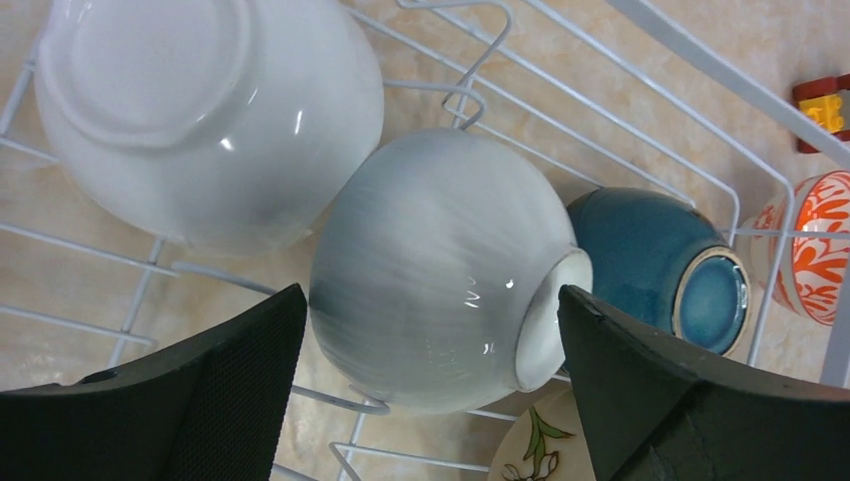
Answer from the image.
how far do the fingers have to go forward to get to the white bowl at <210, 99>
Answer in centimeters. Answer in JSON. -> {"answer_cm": 1.9}
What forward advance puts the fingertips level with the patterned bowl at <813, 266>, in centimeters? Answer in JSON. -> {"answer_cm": 13.6}
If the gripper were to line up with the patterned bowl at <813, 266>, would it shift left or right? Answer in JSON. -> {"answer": "right"}
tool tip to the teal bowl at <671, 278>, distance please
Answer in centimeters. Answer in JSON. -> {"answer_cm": 12.5}
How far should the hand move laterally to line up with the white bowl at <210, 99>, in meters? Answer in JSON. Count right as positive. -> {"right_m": -0.058}
